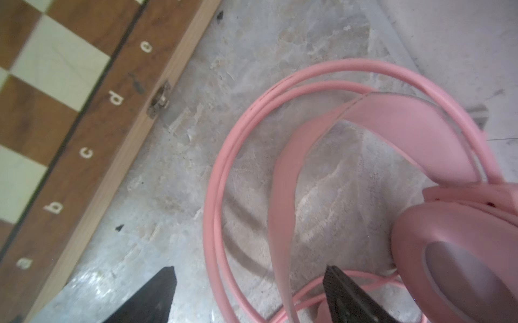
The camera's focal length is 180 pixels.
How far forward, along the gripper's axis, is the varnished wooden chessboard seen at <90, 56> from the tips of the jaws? 3.0 cm
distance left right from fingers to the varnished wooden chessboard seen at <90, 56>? Left by 6.7 cm
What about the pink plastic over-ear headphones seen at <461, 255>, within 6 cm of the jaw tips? No
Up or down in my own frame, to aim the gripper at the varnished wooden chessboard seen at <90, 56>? Up
